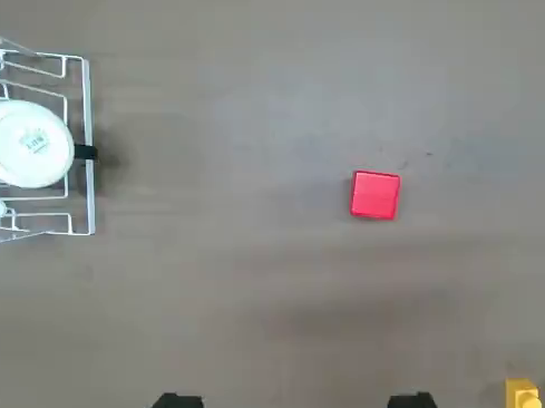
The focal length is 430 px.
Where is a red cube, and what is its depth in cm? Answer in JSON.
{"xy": [375, 190], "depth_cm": 49.4}
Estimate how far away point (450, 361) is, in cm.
62.4
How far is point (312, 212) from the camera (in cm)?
58.4
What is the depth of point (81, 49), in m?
0.547
